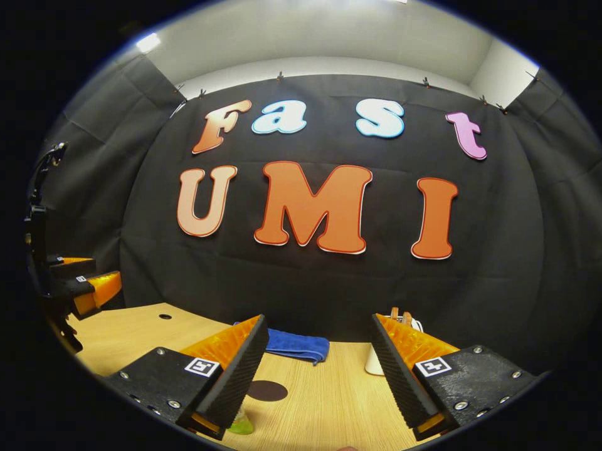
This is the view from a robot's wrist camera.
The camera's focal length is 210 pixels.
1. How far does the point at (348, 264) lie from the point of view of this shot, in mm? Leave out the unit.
582
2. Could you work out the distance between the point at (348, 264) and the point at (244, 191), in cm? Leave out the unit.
44.3
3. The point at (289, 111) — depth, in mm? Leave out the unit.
750
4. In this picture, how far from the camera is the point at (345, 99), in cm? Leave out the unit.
66.5
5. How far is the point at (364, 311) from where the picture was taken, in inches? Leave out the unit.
22.0
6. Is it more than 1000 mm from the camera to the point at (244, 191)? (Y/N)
N
